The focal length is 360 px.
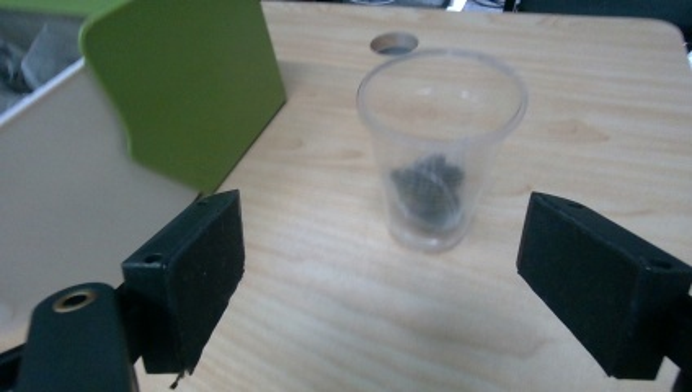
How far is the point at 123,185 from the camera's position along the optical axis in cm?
19.3

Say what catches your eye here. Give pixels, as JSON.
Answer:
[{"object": "clear plastic cup", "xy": [441, 151]}]

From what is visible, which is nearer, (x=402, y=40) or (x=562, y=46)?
(x=562, y=46)

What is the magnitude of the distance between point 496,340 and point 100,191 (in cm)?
21.4

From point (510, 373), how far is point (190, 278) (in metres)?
0.157

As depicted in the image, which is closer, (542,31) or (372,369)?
(372,369)

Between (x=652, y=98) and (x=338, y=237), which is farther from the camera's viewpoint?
(x=652, y=98)

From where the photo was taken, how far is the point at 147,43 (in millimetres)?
182

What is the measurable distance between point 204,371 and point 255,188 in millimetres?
123

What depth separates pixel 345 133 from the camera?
0.286 m

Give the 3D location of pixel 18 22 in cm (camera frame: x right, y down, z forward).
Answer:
(-17.6, -9.3, 19.0)

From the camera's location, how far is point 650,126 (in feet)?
0.826

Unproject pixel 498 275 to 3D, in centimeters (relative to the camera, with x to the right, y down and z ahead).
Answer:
(8.4, 4.4, 19.4)

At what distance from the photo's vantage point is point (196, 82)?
218 millimetres

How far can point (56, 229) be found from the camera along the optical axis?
6.59 inches

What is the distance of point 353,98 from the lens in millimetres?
315

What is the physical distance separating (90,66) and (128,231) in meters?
0.091

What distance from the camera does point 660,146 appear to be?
9.41 inches
